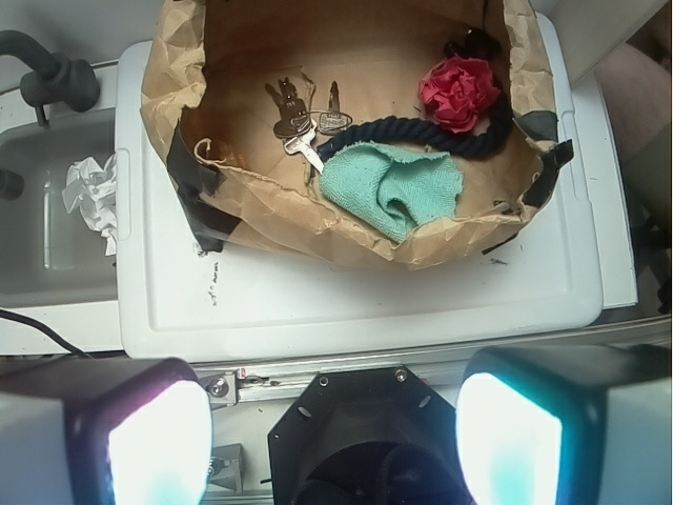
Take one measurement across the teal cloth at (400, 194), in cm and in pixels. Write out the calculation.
Physical size ≈ 11.2 cm
Edges: (318, 183), (456, 202)
Size in pixels = √((456 - 318)² + (202 - 183)²) = 139 px
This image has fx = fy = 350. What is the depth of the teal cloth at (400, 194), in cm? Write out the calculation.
Distance = focal length × physical size / size in pixels = 350 × 11.2 / 139 = 28.2 cm
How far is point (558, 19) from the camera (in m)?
0.283
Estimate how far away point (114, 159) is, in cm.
31.1
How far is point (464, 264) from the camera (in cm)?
28.3
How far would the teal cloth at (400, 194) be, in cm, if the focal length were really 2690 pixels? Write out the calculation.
Distance = focal length × physical size / size in pixels = 2690 × 11.2 / 139 = 216.7 cm
